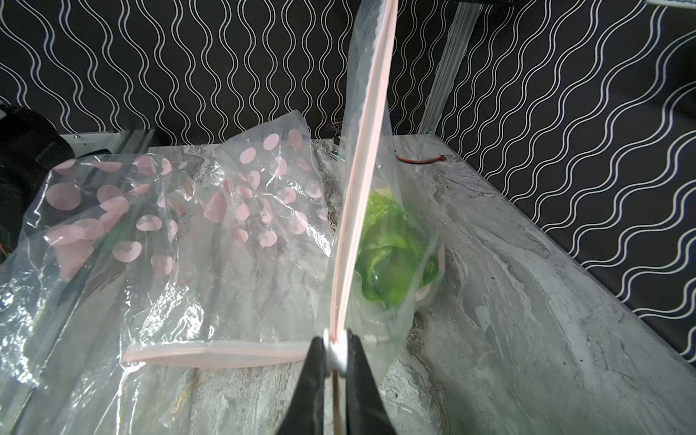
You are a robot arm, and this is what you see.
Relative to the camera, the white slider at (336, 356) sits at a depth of 3.4 in.
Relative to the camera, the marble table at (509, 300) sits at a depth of 13.6 in.
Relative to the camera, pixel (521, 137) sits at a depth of 20.1 in.
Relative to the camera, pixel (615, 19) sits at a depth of 14.5 in.
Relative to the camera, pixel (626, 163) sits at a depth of 14.9 in.
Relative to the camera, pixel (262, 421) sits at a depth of 8.9 in.
